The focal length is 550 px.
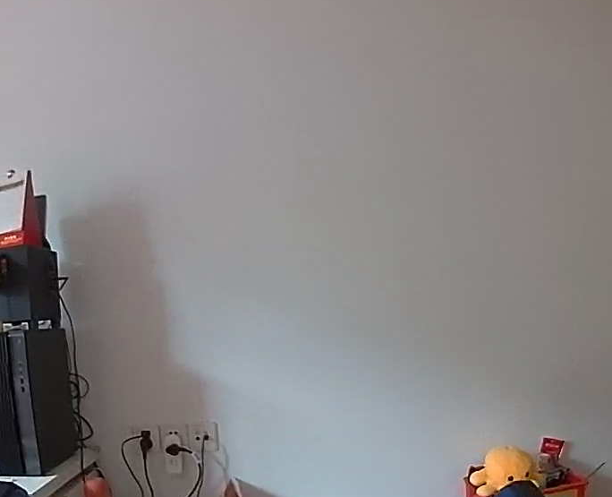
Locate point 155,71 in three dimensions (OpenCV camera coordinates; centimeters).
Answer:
(-47.3, -58.5, 167.8)

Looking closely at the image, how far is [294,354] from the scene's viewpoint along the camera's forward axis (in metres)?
1.56

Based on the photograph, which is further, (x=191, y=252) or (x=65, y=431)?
(x=191, y=252)

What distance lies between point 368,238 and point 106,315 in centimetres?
80.6

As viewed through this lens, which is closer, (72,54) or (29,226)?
(29,226)

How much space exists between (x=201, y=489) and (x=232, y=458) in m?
0.13

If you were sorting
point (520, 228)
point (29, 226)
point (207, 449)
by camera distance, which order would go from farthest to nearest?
point (520, 228), point (207, 449), point (29, 226)

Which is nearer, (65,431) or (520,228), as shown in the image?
(65,431)

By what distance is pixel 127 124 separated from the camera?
1.65m

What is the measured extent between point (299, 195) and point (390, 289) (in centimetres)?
38.3

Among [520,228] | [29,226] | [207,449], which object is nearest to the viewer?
[29,226]

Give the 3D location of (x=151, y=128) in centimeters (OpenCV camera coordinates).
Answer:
(-47.2, -38.3, 164.7)

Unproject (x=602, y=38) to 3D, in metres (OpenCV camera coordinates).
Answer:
(1.126, -0.828, 1.772)

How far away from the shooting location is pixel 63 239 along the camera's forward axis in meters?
1.58

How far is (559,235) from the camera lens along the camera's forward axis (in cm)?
164.5

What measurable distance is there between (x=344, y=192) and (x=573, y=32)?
1107mm

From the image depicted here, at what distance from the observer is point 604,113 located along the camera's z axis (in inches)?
67.78

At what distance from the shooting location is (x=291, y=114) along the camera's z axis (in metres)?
1.67

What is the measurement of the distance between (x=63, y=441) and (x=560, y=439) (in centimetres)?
150.2

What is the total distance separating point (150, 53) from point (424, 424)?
144.6cm

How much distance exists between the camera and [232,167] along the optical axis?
163.5 centimetres

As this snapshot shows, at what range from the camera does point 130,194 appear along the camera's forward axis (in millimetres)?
1613

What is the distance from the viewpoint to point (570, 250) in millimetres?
1640
